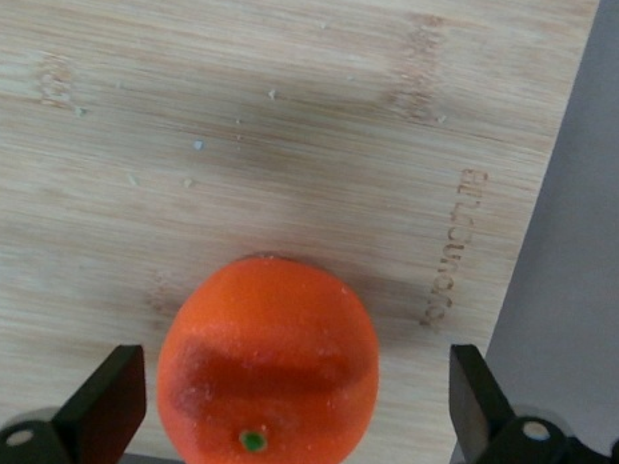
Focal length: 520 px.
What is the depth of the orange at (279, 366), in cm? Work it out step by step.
Physical span: about 7.0 cm
Opposite edges: (159, 366), (378, 366)
Span in pixels = 378 - 159 = 219 px
Depth = focal length * physical span / span in pixels = 520 * 7.0 / 219 = 16.6 cm
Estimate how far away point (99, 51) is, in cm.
17.7
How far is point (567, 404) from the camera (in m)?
0.232
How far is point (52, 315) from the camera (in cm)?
20.4
